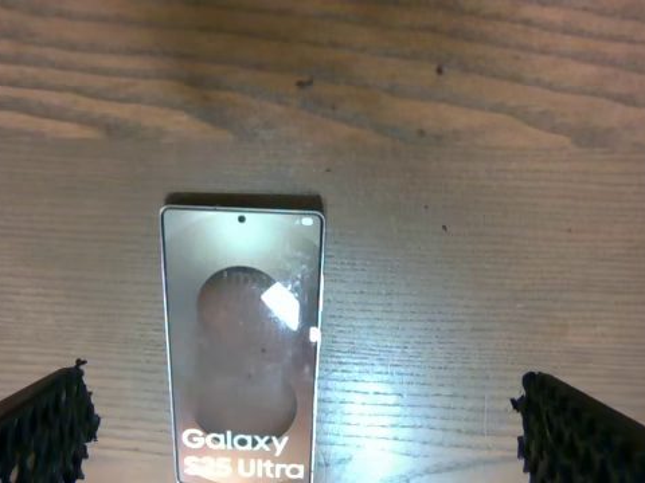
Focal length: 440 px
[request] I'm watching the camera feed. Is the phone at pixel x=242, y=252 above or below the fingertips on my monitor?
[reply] above
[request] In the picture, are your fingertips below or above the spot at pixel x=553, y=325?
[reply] below
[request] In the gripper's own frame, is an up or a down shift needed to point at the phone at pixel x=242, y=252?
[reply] down
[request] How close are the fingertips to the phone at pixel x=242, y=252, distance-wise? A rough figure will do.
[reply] 5 inches
